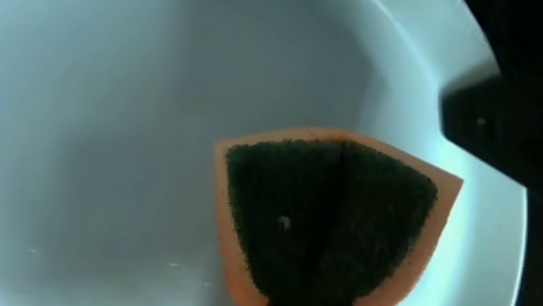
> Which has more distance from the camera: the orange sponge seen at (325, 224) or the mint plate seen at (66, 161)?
the mint plate
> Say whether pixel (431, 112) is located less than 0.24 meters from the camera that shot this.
yes
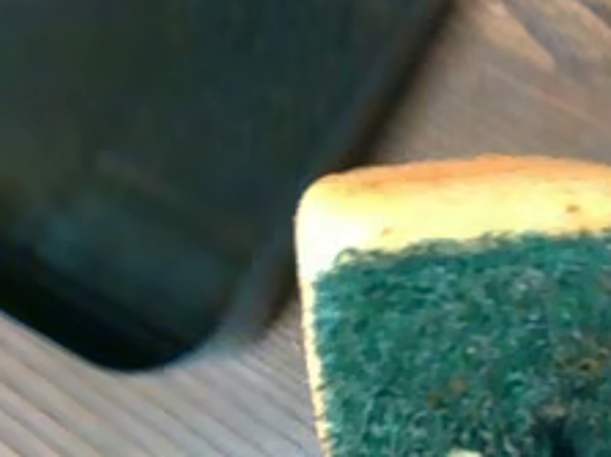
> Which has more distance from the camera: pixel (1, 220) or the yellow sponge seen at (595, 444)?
pixel (1, 220)
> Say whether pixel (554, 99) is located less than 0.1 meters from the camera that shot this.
no
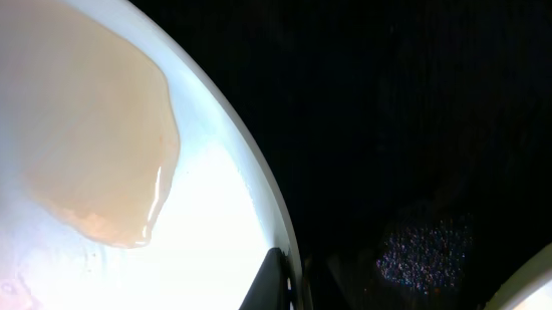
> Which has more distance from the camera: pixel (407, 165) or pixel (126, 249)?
pixel (126, 249)
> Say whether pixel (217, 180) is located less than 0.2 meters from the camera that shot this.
yes
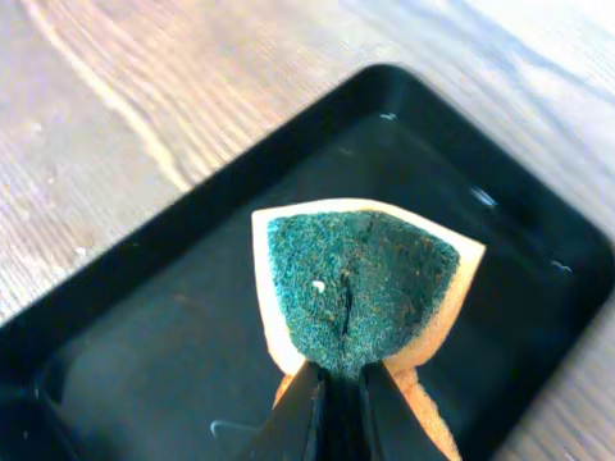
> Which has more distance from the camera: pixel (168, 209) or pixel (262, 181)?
pixel (262, 181)
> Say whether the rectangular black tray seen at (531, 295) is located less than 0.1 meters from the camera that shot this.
no
